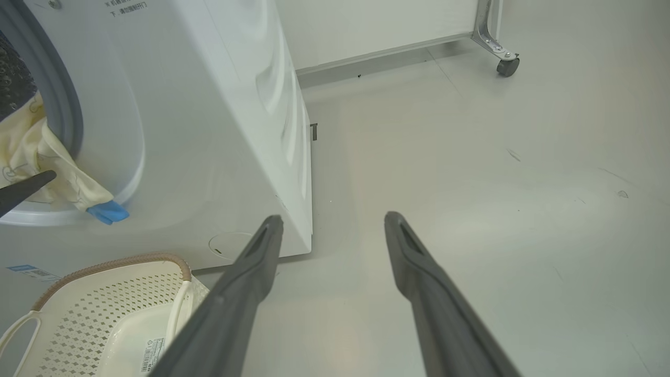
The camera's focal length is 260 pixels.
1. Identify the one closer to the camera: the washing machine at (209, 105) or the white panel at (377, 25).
the washing machine
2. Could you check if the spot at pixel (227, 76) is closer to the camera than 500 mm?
yes
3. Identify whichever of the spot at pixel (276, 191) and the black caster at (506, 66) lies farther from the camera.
the black caster at (506, 66)
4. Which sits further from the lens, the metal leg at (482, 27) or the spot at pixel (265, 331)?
the metal leg at (482, 27)
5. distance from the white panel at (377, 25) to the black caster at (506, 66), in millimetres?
408 mm
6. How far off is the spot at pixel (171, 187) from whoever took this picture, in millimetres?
316 mm
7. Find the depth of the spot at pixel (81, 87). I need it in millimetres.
228 mm
